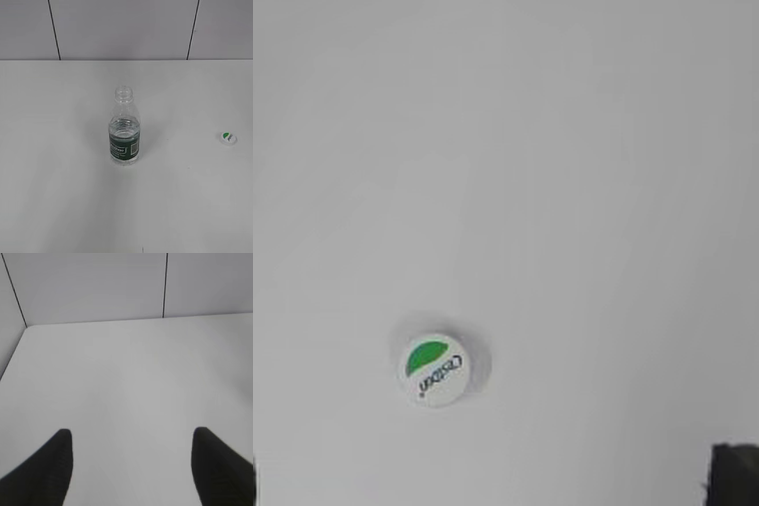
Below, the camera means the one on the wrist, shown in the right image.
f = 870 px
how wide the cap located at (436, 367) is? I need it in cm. Something like 2.9 cm.
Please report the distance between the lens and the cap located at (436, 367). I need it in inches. The cap located at (436, 367) sits about 13.7 in away.
